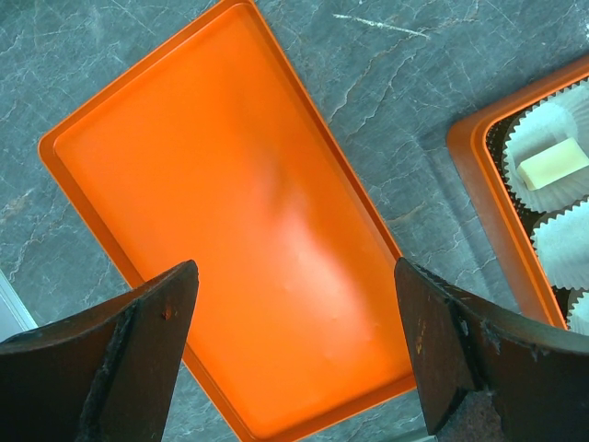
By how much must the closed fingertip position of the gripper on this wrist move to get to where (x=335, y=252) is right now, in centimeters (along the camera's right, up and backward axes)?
(3.0, -0.5, -13.5)

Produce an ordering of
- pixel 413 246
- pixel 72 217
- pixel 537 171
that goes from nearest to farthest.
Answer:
pixel 537 171, pixel 413 246, pixel 72 217

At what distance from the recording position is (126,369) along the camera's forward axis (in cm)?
8.8

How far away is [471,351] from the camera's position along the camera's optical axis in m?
0.084

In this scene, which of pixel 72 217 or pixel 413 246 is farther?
pixel 72 217

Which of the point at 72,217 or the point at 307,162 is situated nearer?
the point at 307,162

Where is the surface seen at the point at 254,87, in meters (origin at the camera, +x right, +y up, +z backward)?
(-0.033, 0.099, -0.264)

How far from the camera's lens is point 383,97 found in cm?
25.7

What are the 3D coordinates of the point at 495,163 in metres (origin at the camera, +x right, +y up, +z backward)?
(0.126, 0.038, -0.231)

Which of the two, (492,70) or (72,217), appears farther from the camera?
(72,217)

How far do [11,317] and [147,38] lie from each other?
275 mm

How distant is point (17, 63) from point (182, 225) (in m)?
0.176

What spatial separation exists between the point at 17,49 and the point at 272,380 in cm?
33.5

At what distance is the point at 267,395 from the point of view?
1.042 ft

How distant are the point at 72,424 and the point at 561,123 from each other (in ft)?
0.982

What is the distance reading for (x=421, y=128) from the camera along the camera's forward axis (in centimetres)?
26.0

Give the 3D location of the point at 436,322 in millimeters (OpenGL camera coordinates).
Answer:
(40, -29, -104)

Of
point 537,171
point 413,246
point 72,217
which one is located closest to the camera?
point 537,171

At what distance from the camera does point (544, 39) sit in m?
0.240

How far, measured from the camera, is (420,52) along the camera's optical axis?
0.817 ft

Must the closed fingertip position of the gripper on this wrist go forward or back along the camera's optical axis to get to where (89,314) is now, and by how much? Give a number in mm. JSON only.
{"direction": "back", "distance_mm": 59}

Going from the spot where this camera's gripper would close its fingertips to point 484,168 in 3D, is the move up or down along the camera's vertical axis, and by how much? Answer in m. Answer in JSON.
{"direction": "up", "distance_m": 0.051}

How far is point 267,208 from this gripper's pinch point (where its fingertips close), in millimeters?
138

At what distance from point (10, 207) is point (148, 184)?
0.418ft

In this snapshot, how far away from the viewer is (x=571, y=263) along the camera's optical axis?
0.243 m

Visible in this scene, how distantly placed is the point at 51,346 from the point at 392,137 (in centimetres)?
24.3

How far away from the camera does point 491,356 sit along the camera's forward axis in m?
0.075
